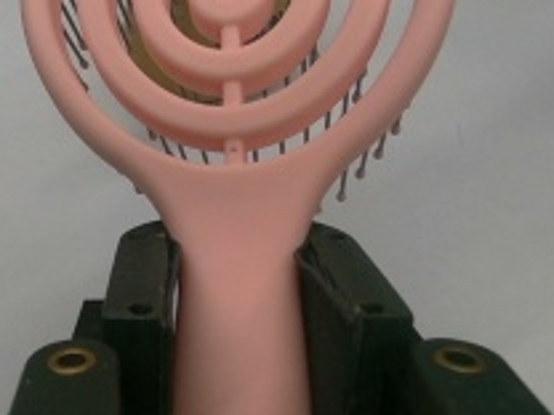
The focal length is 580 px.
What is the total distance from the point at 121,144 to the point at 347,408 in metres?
0.05

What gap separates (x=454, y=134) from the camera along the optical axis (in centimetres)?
27.4

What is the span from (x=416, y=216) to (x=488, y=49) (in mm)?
120

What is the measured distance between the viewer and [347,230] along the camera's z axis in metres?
0.23

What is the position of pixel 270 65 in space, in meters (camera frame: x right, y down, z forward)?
(-0.001, -0.020, 0.084)

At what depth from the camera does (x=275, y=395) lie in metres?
0.08

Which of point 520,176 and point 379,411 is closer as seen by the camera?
point 379,411

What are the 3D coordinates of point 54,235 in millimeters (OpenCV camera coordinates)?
(-90, 11, 223)

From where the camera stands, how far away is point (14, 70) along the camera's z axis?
288 mm

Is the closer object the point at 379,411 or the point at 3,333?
the point at 379,411

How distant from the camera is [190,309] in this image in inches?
3.09

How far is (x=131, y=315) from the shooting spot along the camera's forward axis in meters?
0.07

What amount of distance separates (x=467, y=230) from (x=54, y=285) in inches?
6.31

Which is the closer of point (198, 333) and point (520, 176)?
point (198, 333)

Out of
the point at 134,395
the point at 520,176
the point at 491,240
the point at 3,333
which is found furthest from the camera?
the point at 520,176

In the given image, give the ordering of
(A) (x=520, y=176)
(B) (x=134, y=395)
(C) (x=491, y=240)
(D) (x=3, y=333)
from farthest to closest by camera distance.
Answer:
(A) (x=520, y=176) > (C) (x=491, y=240) > (D) (x=3, y=333) > (B) (x=134, y=395)

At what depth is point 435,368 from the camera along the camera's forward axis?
6.7 centimetres

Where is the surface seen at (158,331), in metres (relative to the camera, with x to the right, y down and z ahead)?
(-0.014, 0.015, 0.066)

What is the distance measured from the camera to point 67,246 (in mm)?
220

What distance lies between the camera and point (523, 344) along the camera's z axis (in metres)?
0.21

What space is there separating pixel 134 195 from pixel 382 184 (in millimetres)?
103

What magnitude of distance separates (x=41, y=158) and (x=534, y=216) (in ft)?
0.68
